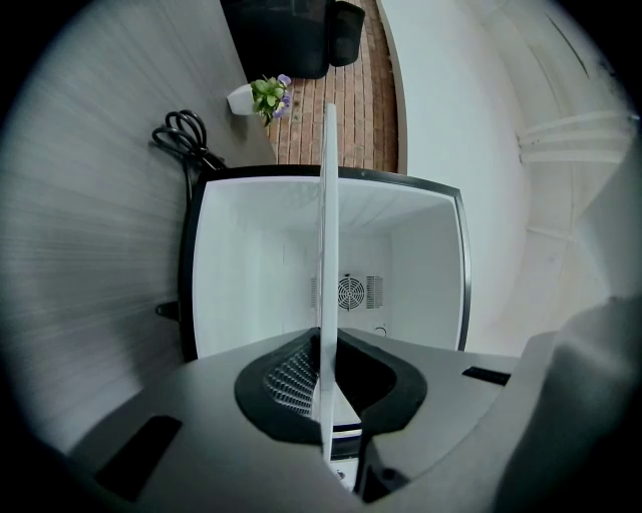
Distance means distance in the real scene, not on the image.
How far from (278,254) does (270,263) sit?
29 mm

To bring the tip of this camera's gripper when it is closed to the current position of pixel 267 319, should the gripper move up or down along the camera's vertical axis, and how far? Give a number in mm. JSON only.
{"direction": "down", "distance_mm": 111}

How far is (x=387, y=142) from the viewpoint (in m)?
0.705

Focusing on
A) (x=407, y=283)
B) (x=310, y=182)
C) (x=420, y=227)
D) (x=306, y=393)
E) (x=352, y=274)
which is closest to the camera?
(x=306, y=393)

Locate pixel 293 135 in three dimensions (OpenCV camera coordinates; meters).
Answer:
(-0.154, -0.643, 0.680)

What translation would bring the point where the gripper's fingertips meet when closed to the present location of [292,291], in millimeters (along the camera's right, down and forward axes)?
(-84, 38, 267)

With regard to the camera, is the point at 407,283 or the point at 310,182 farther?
the point at 407,283

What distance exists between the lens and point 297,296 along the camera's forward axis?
377 mm

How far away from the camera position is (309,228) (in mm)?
377

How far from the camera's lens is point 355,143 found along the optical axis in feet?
2.336

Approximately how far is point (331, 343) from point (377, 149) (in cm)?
95.9

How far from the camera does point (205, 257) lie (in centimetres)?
18.4

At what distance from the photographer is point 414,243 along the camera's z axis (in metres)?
0.305

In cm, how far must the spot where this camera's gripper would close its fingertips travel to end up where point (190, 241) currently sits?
21.8

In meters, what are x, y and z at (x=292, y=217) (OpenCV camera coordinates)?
(-0.063, -0.080, 0.313)

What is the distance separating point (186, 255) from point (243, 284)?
0.143 m

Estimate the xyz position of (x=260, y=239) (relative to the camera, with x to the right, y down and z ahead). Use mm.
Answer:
(-159, -40, 372)

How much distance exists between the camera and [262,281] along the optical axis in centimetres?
36.9

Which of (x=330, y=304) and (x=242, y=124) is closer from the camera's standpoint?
(x=330, y=304)

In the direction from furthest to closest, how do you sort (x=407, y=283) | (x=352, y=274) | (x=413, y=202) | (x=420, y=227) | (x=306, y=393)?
(x=352, y=274) → (x=407, y=283) → (x=420, y=227) → (x=413, y=202) → (x=306, y=393)

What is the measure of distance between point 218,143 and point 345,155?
0.676 metres

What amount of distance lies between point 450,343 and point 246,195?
0.423 metres

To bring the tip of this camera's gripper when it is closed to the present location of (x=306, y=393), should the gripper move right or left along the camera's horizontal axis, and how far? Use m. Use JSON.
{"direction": "left", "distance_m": 0.018}

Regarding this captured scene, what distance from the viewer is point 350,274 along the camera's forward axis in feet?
1.289

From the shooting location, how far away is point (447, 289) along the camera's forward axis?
21.5cm

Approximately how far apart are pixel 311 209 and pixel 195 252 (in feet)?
0.671

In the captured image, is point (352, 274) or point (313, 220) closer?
point (313, 220)
